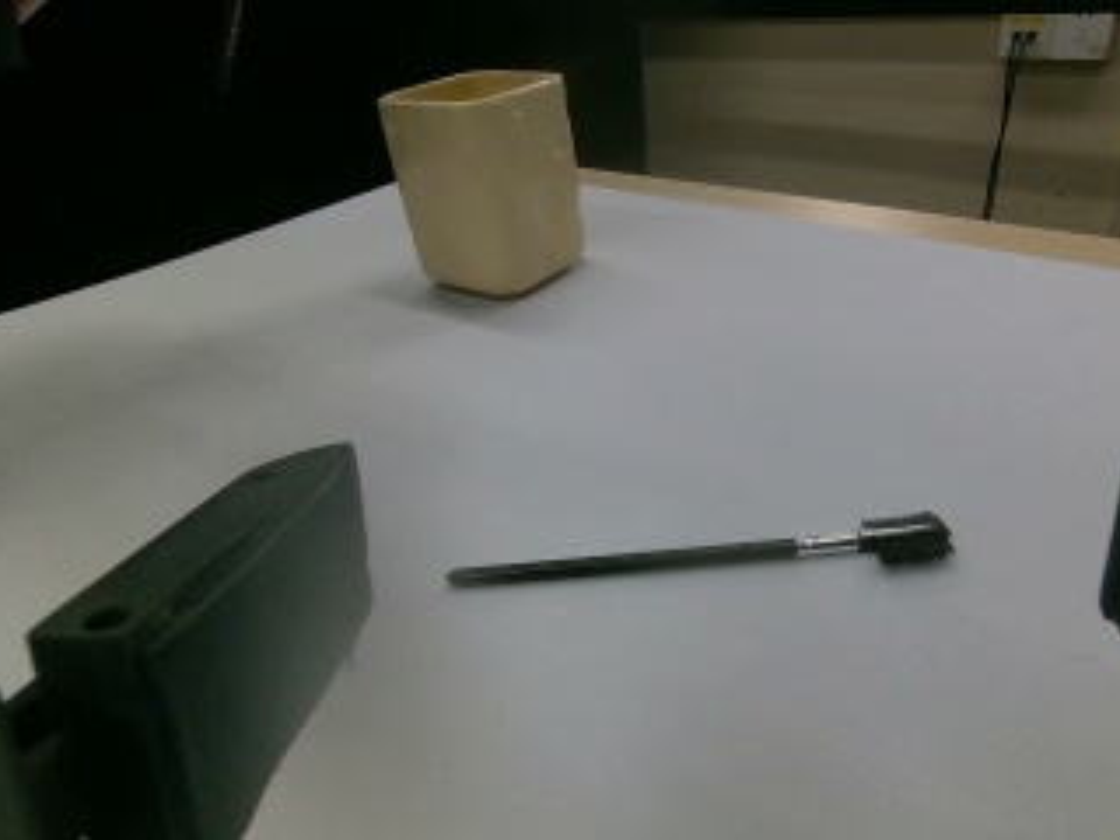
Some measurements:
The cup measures 9.8 centimeters across.
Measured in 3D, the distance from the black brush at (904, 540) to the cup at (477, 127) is 28.9 centimeters.
